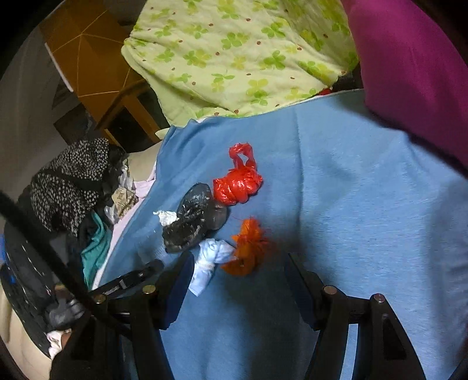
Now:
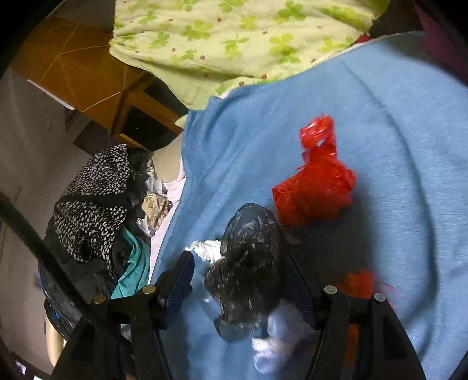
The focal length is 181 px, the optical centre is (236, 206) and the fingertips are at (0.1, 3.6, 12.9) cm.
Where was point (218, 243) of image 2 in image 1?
[175, 213]
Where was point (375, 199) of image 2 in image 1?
[272, 191]
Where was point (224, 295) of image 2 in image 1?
[173, 236]
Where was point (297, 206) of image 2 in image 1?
[224, 190]
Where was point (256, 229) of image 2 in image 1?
[200, 199]
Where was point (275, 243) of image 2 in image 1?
[209, 205]
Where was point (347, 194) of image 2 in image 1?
[254, 186]
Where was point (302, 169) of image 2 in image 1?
[230, 171]
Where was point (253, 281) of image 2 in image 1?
[193, 224]
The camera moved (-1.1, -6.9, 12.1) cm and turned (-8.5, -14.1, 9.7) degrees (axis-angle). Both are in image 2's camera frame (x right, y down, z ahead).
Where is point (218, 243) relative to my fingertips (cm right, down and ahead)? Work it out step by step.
Match in image 1: (175, 213)
Lens distortion: small
Corrected for the turn = (175, 213) rotated by (8.5, 14.1, -9.7) degrees = (221, 192)
Shift in y = 192 − 243 = -51 px
Pixels from centre = 192 − 206 = -14 px
Depth = (focal length × move down − pixels from centre × move ahead) ÷ shift = (181 × (-6.9) − (-14) × 12.1) ÷ (-51) = (-1248.9 − (-169.4)) ÷ (-51) = -1079.5 ÷ (-51) = 21.2 cm
Right of the camera ≈ -2.2 cm
Down from the camera ≈ 4.5 cm
Offset = (right, down, depth) − fingertips = (-2.2, 4.5, 21.2) − (0.1, 3.6, 12.9) = (-2.3, 0.9, 8.3) cm
Between the fingers? no
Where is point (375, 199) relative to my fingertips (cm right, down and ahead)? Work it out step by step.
Match in image 1: (272, 191)
Lens distortion: too large to triangulate
Estimated depth ≈ 12.2 cm
Right of the camera ≈ 11.9 cm
Down from the camera ≈ -0.6 cm
Offset = (right, down, depth) − fingertips = (11.9, -0.6, 12.2) − (0.1, 3.6, 12.9) = (11.8, -4.2, -0.7) cm
Between the fingers? no
